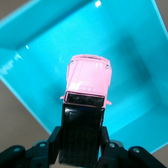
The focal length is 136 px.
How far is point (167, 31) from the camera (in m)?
0.26
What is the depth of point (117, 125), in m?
0.30
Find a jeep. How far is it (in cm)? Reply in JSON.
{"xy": [88, 79], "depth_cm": 14.4}
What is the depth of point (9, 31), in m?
0.19
